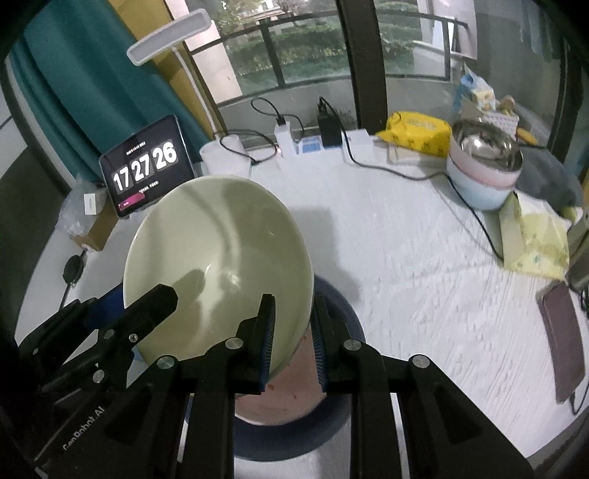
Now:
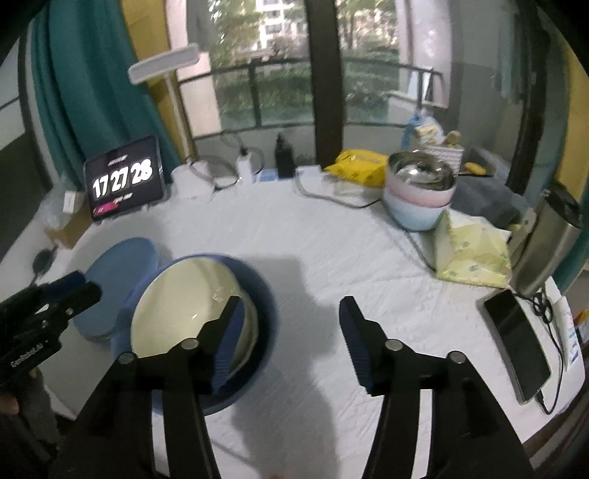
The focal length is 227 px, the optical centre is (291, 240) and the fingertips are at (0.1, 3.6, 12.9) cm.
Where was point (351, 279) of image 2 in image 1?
[421, 270]
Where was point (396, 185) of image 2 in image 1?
[463, 161]
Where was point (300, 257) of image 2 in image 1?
[364, 243]
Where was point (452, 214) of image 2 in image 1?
[520, 199]
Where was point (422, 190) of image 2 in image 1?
[491, 170]
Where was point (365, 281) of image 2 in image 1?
[435, 272]
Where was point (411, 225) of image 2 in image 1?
[476, 203]
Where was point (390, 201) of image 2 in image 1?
[454, 176]
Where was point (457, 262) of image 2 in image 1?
[525, 254]
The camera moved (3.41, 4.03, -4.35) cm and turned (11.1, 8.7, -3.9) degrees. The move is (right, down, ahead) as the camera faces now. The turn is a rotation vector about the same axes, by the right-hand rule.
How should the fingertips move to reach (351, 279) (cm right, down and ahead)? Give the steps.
Match in image 1: (421, 270)
Lens distortion: too large to triangulate
Depth ≈ 28.9 cm
Right of the camera ≈ 7.9 cm
Down from the camera ≈ 5.0 cm
From the fingertips = (right, down, depth) − fingertips = (7.9, 5.0, 28.9) − (0.1, 3.6, 12.9) = (7.8, 1.4, 16.0) cm
Is that point where the fingertips would close? no
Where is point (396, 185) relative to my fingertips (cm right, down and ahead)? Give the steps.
Match in image 1: (463, 161)
Lens distortion: too large to triangulate
Depth ≈ 29.5 cm
Right of the camera ≈ 15.1 cm
Down from the camera ≈ -7.9 cm
From the fingertips = (right, down, depth) − fingertips = (15.1, -7.9, 29.5) − (0.1, 3.6, 12.9) = (15.0, -11.5, 16.6) cm
Is that point where the fingertips would close? no
